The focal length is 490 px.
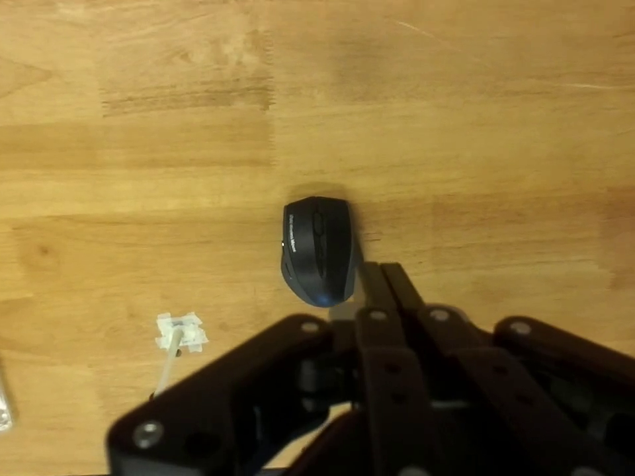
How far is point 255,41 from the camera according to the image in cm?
36.2

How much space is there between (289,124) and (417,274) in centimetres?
17.6

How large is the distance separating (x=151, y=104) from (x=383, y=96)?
0.597 ft

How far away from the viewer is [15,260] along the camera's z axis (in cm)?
41.9

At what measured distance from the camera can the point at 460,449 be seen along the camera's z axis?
8.6cm

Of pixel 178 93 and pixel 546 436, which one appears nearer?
pixel 546 436

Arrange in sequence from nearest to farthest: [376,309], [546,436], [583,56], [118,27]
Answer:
[546,436] < [376,309] < [118,27] < [583,56]

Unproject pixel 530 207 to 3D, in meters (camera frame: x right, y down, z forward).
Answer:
(0.179, -0.026, 0.423)

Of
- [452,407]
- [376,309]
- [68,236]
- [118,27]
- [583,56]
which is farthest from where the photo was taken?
[68,236]

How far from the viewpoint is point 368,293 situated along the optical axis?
0.478ft

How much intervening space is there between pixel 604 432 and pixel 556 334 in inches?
0.91

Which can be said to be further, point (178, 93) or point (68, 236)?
point (68, 236)

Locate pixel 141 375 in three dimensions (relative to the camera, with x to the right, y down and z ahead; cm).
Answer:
(-17.5, 13.6, 47.2)

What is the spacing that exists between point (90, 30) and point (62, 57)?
0.03 meters

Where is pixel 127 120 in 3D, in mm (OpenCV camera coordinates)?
(-152, -94, 379)

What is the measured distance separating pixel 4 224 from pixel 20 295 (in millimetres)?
70

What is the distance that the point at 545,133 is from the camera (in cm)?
40.0

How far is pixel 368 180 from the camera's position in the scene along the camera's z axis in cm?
40.7

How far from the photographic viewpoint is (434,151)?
0.40m

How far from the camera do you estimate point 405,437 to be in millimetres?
77

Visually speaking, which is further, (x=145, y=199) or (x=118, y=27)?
(x=145, y=199)

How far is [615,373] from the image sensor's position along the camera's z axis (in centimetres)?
10.7

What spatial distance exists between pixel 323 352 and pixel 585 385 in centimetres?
5.7
